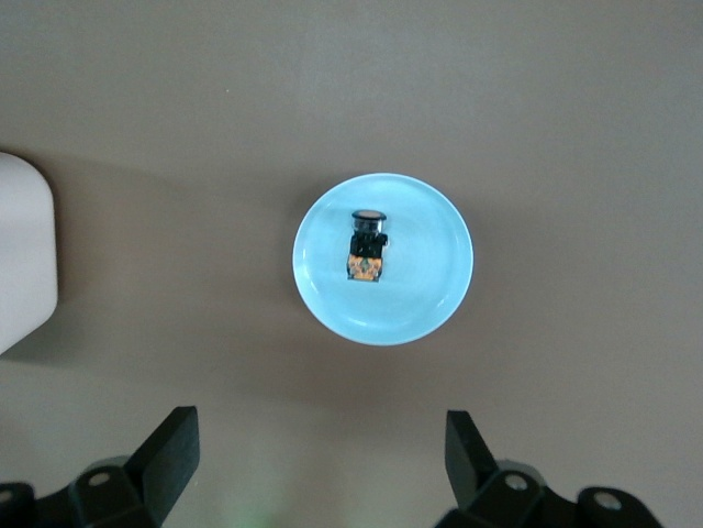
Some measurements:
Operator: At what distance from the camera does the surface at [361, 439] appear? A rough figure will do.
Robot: Approximately 53 cm.
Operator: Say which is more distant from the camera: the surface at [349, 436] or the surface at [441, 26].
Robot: The surface at [349, 436].
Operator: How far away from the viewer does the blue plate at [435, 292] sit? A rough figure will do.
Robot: Approximately 46 cm.
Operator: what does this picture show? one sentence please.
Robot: a light blue plate with a small black and orange object on it sits on a plain greyish surface, with black gripper fingers at the bottom and part of a white object at the left edge.
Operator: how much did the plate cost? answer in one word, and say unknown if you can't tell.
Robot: unknown
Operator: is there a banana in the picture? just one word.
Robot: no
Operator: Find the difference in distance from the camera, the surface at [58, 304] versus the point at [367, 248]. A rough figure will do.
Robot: Approximately 7 cm.
